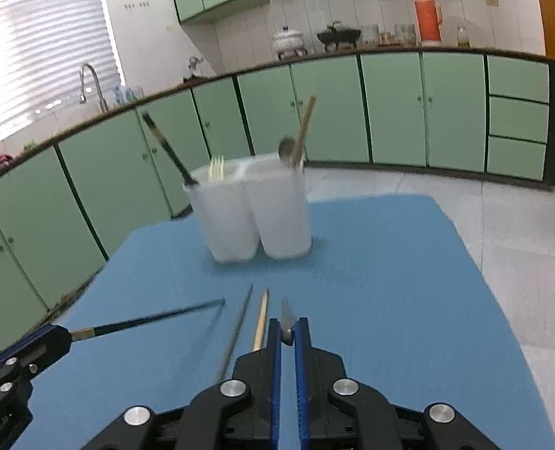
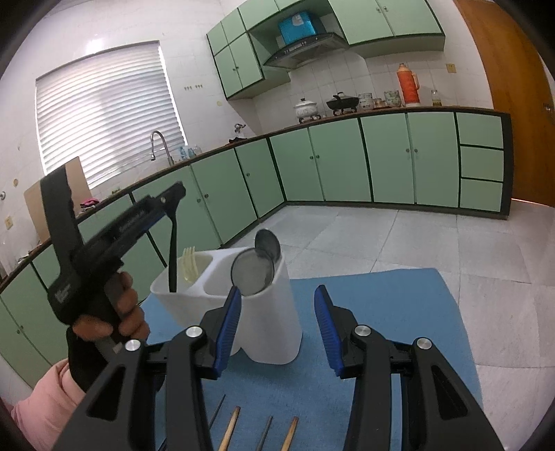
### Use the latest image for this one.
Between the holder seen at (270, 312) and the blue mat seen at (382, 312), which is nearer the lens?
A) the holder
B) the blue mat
A

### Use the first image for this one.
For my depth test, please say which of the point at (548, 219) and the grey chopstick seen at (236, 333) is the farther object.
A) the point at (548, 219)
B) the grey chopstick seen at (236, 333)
A

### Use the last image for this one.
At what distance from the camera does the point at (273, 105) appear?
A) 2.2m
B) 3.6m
A

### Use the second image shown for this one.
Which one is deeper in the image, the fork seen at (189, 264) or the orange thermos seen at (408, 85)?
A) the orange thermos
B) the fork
A

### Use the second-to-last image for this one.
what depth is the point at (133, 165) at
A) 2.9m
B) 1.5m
B

